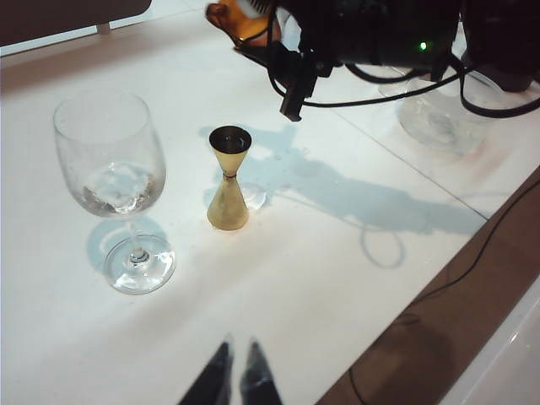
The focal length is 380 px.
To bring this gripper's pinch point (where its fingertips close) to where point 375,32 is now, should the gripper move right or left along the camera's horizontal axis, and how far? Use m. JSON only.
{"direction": "right", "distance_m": 0.086}

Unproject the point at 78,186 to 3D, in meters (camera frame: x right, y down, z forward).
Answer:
(-0.148, -0.013, 0.287)

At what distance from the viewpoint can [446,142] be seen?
0.620m

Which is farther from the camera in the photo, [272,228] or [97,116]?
[272,228]

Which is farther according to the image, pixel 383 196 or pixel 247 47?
pixel 383 196

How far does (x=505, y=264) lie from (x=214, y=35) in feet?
3.482

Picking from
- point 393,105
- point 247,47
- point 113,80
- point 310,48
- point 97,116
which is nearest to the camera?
point 97,116

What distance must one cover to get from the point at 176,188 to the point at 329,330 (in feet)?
0.850

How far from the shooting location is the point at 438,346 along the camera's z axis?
97.5 centimetres

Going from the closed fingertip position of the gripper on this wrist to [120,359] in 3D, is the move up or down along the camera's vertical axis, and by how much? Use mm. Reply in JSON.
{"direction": "down", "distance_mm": 108}

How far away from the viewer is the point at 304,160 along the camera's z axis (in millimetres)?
565

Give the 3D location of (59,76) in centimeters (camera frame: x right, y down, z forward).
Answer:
(-34.9, -20.4, 61.7)

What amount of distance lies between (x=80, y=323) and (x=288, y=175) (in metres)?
0.310

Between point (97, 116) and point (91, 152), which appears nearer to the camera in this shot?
point (91, 152)

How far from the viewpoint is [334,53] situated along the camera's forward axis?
0.329 metres

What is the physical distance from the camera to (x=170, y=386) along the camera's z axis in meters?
0.350

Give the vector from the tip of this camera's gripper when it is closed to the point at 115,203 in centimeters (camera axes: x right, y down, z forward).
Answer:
(-11.7, -3.8, 20.6)

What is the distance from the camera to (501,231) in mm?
1273

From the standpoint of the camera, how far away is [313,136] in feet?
1.981

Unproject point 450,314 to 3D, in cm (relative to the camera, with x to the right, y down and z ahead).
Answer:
(46.6, 29.9, 103.8)

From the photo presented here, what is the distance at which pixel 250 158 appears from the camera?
1.818 ft

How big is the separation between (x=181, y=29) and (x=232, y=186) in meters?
0.477

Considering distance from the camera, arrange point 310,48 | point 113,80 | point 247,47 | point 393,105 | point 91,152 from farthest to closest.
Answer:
point 393,105 → point 113,80 → point 247,47 → point 310,48 → point 91,152

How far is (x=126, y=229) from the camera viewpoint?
45.0 cm

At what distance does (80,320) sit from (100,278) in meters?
0.047

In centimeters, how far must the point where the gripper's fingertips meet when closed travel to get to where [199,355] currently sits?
30.3

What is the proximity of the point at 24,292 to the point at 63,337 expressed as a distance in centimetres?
6.7
